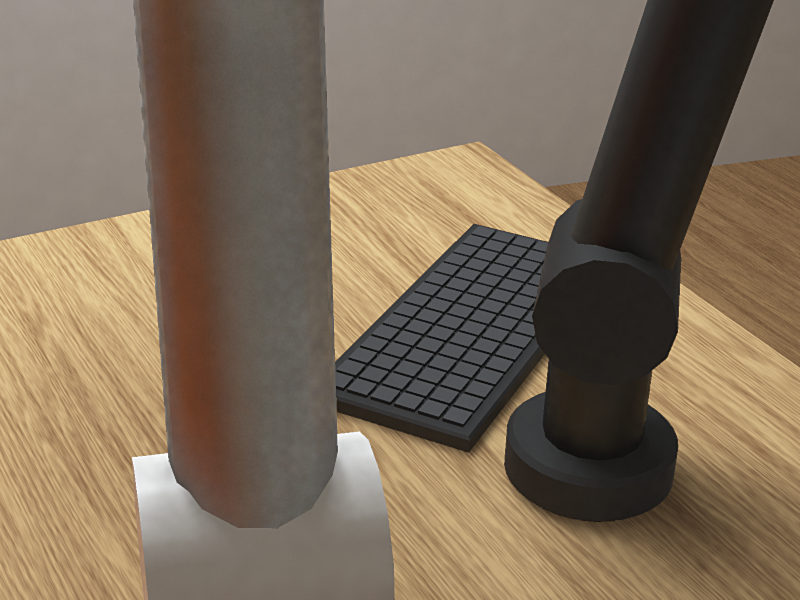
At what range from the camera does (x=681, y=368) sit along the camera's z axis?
111.2cm

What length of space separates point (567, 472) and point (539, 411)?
70 mm

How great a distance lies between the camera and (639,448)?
961 millimetres

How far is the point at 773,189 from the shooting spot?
3212 mm

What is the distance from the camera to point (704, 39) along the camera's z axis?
2.613 feet

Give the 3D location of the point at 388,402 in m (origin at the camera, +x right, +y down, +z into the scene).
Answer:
(-0.008, 0.073, 1.033)

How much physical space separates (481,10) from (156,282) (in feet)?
7.998

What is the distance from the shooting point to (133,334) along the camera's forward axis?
113.3 centimetres

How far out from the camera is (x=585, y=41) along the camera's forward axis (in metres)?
3.043

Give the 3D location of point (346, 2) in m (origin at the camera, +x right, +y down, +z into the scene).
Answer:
(-0.105, -0.582, 2.829)

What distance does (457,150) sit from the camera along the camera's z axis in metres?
1.450

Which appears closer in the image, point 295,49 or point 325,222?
point 295,49

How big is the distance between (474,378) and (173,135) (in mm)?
563

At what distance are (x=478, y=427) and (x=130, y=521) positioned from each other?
0.816 feet

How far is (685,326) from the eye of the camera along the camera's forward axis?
1167 mm

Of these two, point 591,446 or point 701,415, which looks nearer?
point 591,446

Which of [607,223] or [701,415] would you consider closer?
[607,223]

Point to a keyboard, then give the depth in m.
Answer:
[450, 343], 1.106 m
